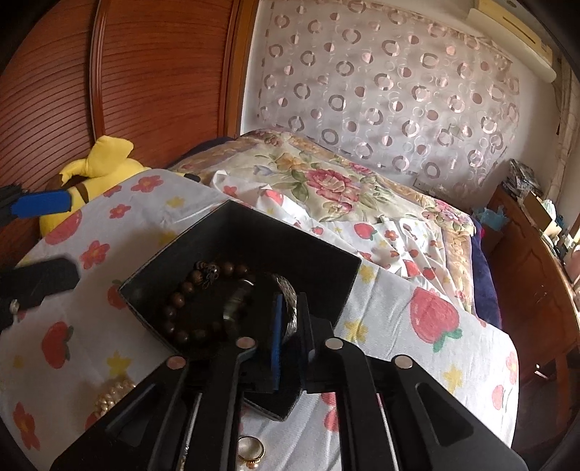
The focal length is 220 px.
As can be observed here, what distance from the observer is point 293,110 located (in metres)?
1.741

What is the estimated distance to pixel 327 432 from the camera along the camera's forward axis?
11.6 centimetres

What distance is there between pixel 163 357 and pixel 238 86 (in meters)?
2.169

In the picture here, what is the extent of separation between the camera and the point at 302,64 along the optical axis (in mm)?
1432

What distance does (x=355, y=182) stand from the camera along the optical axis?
1002 millimetres

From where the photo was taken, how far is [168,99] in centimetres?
68.3

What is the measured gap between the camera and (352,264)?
16.3 centimetres

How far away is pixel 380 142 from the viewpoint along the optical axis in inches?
63.36

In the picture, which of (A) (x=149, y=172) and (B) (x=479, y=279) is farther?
(B) (x=479, y=279)

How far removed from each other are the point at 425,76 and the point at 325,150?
1.107 meters

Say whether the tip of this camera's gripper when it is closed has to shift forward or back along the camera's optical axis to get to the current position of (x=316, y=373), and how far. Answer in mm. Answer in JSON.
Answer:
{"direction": "back", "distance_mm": 61}

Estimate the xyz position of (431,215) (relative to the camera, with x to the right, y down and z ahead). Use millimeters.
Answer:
(695, -143, 923)

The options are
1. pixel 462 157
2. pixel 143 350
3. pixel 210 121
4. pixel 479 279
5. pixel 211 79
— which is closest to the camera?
pixel 143 350

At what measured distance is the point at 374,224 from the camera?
78.4cm

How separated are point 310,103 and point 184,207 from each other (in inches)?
72.05

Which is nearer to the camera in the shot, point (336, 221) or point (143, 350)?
point (143, 350)

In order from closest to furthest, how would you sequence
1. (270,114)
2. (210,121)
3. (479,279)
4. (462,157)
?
(479,279) < (210,121) < (462,157) < (270,114)

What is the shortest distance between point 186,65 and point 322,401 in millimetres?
1118

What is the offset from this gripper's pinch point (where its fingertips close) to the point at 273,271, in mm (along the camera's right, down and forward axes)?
(-15, -12, 72)

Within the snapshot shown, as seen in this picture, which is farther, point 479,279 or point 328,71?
point 328,71

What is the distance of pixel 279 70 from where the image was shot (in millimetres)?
1532

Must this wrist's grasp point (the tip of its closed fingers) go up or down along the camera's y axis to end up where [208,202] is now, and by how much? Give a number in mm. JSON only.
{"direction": "up", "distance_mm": 92}

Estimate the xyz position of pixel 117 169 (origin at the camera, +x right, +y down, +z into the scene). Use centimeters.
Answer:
(-47.8, -21.0, 46.1)

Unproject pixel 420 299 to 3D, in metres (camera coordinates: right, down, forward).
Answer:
(0.148, 0.062, 0.215)

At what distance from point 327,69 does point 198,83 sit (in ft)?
3.885

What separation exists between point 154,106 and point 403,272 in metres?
1.064

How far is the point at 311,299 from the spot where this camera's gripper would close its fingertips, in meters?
0.065
